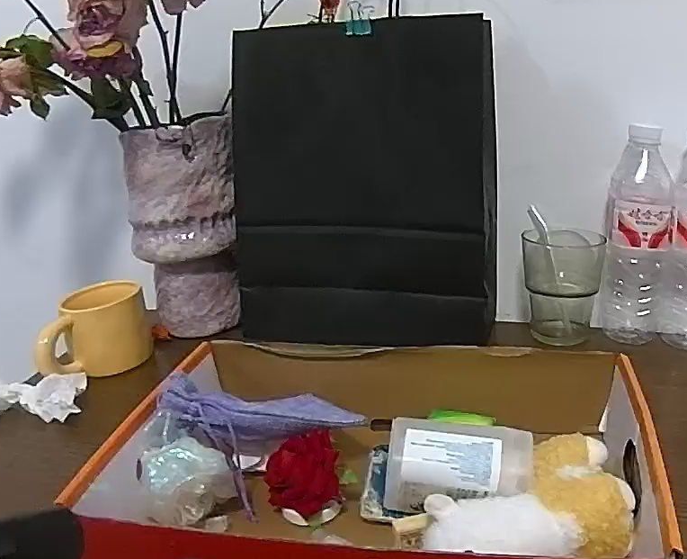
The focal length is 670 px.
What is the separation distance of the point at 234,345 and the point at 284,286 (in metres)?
0.156

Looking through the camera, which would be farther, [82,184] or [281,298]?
[82,184]

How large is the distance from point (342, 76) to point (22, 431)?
44.7cm

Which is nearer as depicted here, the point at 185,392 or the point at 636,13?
the point at 185,392

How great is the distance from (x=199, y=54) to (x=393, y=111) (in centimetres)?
29.7

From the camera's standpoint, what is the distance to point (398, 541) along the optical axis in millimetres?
370

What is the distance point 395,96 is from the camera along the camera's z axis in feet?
1.965

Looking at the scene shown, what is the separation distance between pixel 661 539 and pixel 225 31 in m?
0.691

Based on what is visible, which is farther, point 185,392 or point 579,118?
point 579,118

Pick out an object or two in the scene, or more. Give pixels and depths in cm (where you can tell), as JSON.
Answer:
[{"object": "crumpled tissue", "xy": [38, 395], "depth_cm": 60.9}, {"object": "clear plastic bag", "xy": [182, 471]}, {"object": "purple drawstring pouch", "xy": [262, 410], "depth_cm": 42.9}, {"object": "white bottle", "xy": [454, 461], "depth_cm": 36.0}]

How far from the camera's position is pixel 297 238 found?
2.187 feet

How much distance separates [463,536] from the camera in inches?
12.91

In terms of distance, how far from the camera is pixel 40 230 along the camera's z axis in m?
0.926

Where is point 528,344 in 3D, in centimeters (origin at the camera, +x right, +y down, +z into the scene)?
(19.1, 6.5, 67.4)

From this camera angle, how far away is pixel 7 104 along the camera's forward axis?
1.972ft

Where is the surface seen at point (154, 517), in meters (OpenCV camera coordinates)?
(-0.120, 0.140, 0.383)

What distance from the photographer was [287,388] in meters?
0.537

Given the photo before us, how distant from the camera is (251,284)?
0.696 meters
